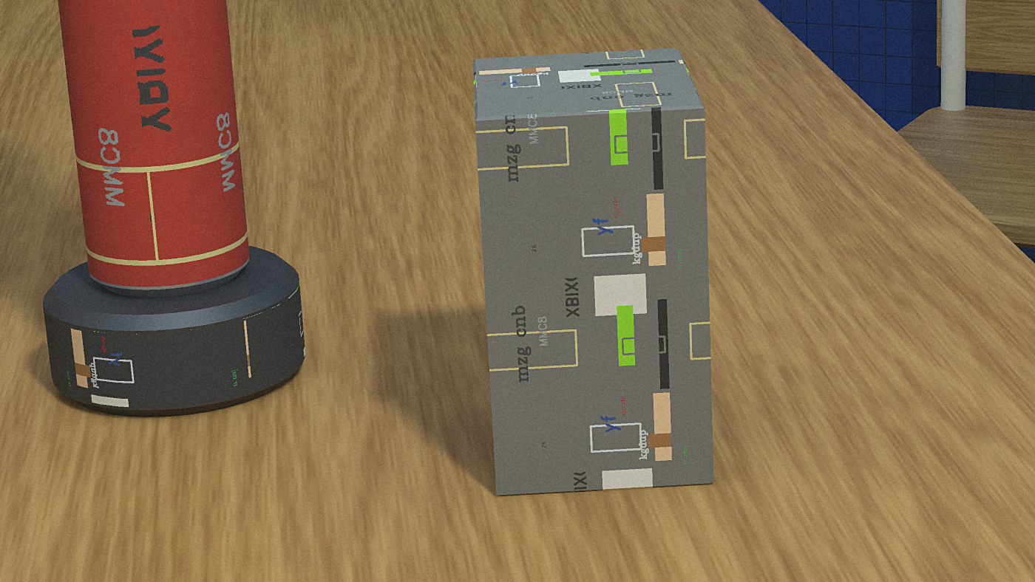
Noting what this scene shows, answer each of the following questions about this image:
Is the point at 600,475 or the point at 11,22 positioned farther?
the point at 11,22

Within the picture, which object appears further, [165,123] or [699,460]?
[165,123]

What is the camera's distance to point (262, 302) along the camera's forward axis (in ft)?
2.456

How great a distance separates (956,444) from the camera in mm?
692

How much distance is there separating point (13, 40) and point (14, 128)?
214 mm

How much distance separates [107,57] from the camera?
28.45 inches

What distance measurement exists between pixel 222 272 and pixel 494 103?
0.145 m

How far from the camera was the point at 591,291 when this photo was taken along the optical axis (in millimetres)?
652

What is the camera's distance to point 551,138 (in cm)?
63.8

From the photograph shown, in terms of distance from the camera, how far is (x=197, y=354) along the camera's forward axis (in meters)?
0.737

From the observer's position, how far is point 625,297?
0.653m

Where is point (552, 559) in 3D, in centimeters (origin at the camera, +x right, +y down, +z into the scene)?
(1.0, 7.3, 63.0)

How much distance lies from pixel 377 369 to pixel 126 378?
87 mm

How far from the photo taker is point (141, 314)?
2.413 feet

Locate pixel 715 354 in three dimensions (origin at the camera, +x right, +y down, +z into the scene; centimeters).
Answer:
(6.6, 2.1, 77.5)

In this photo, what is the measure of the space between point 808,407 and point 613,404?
90 mm

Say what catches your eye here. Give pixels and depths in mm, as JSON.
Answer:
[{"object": "can", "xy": [175, 342], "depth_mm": 734}]

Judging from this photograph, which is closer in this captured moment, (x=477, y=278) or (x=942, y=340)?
(x=942, y=340)
